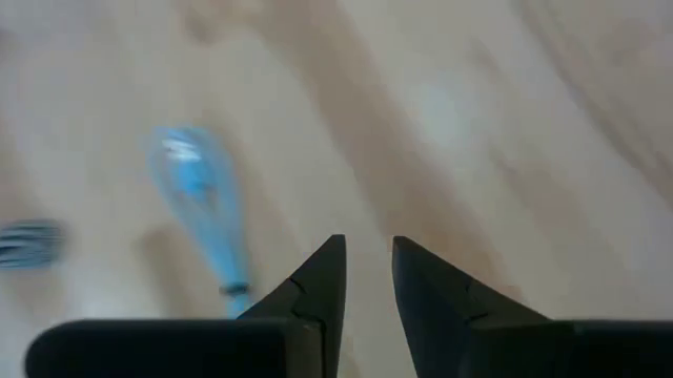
Depth estimate for point [626, 298], please. In mm, please. Reply in plain English.
=> Seen from the camera, point [626, 298] lies at a depth of 152 mm.
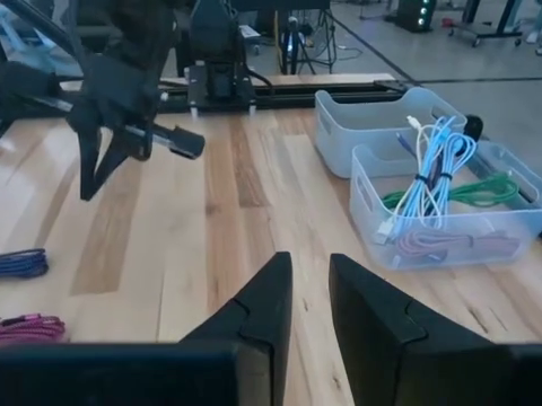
Depth estimate for point [517, 308], please. In mm, please. Reply in plain English.
=> Seen from the camera, point [517, 308] lies at a depth of 356 mm.
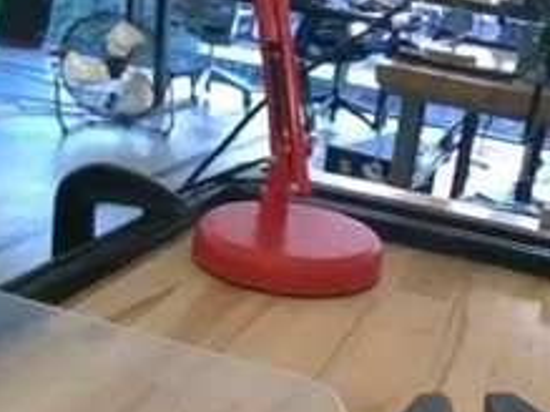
Depth estimate for point [182, 79], please. In mm, please. Reply in plain English.
=> Seen from the camera, point [182, 79] lies at a depth of 4769 mm.
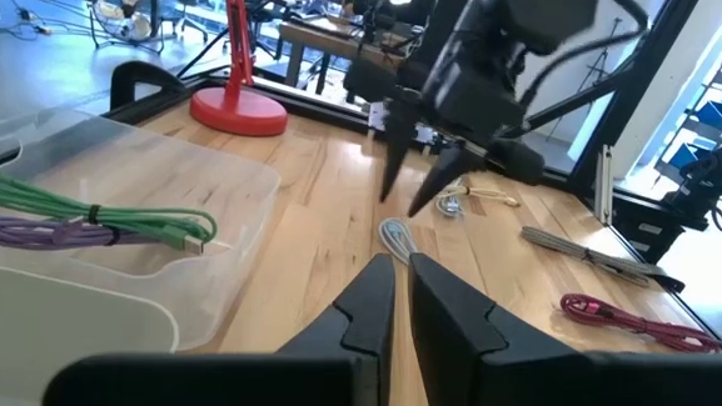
Depth estimate for point [189, 99], please. In mm, please. Reply in plain English.
=> Seen from the camera, point [189, 99] lies at a depth of 669 mm.
